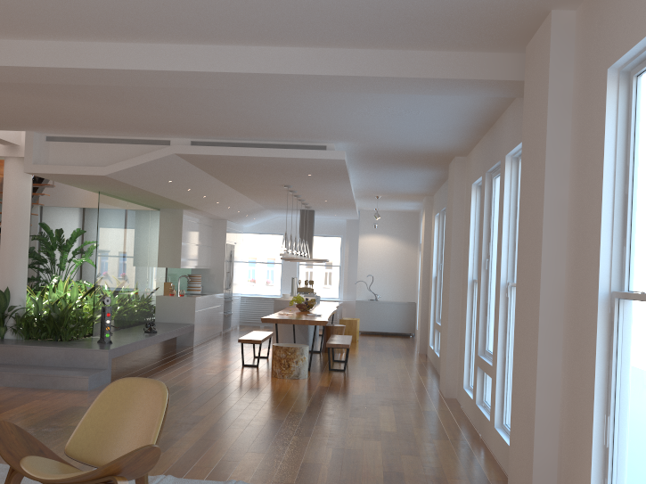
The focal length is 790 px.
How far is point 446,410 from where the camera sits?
26.2 ft

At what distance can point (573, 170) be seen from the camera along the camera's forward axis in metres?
4.08

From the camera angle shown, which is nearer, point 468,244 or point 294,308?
point 468,244

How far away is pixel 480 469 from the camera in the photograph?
5.62 meters

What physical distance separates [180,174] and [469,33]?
18.2ft

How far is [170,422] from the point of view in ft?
22.2

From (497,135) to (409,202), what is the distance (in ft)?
27.5

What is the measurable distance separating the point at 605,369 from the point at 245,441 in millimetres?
3406

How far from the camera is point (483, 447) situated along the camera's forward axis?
251 inches

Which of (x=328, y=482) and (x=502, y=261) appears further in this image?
(x=502, y=261)

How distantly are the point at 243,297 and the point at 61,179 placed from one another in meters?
9.49

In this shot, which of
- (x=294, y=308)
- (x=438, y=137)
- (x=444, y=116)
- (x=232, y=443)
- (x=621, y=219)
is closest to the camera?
(x=621, y=219)

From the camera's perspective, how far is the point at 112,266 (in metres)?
10.9

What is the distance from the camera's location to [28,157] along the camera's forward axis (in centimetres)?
842

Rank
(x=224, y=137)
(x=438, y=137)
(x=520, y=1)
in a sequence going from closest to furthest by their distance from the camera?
(x=520, y=1) < (x=438, y=137) < (x=224, y=137)

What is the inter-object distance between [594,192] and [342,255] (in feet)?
47.5

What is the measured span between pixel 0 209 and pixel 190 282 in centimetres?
367

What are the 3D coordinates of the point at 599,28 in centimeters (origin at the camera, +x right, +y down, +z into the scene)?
(129, -100, 372)

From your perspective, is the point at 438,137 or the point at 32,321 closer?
the point at 438,137

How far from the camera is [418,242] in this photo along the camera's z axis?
17.3 meters

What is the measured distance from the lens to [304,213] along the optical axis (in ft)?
51.0

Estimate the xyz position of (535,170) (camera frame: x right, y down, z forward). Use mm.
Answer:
(1182, -395, 4401)

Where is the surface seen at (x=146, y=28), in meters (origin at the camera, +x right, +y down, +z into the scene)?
(-1.07, -1.30, 4.83)
